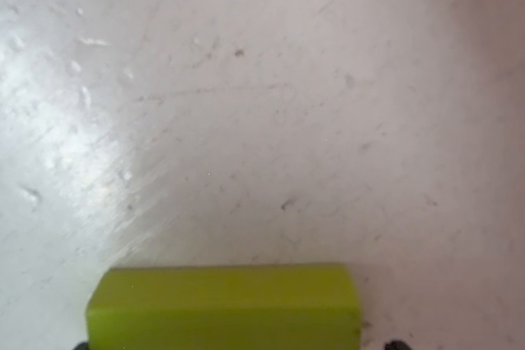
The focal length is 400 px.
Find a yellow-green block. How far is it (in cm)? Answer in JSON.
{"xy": [211, 343], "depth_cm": 8.5}
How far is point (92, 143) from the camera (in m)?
0.090
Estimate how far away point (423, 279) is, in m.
0.100
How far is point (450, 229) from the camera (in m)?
0.097
